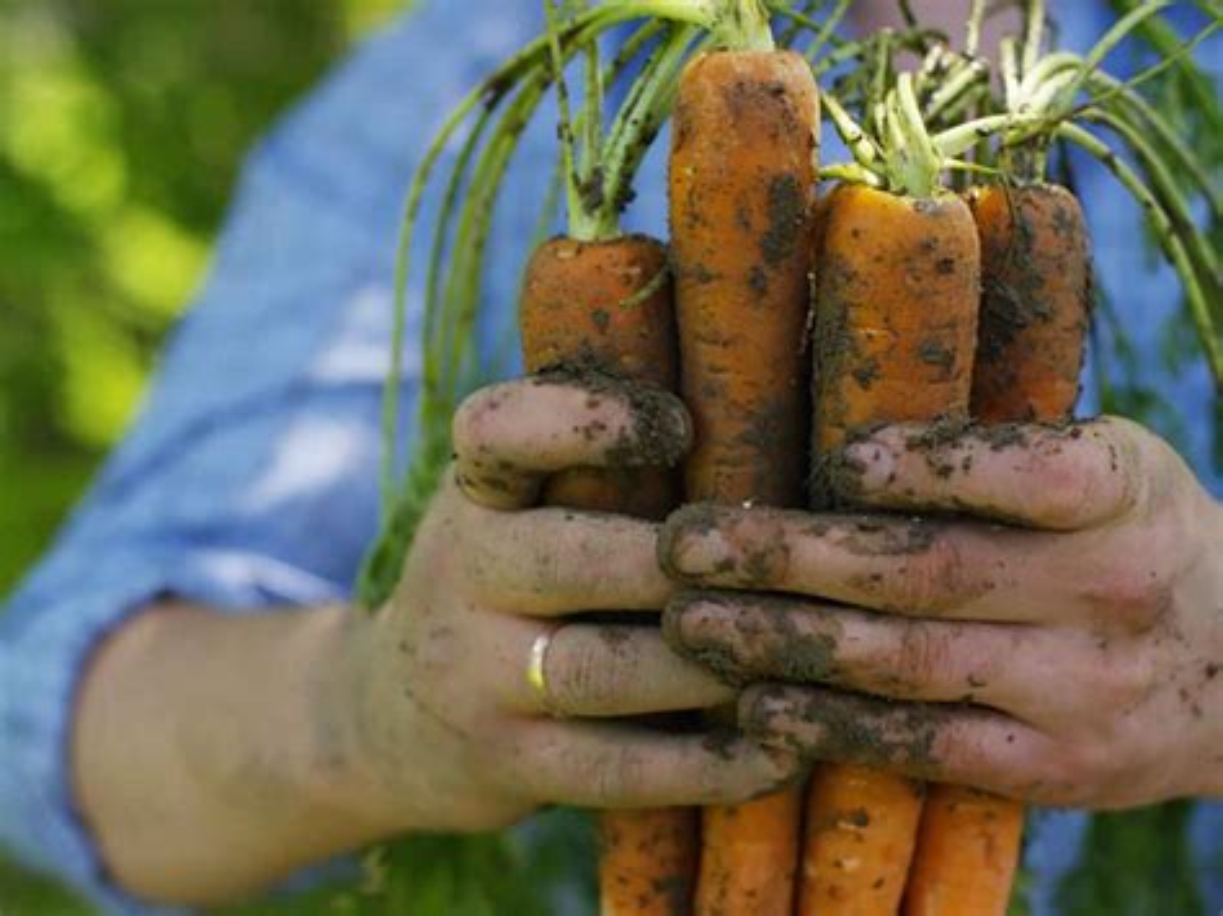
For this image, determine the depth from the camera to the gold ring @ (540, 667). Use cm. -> ~63 centimeters
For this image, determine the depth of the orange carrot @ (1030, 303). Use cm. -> ~63 centimeters
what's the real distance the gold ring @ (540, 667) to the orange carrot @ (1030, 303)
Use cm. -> ~14 centimeters
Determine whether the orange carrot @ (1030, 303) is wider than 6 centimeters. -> No
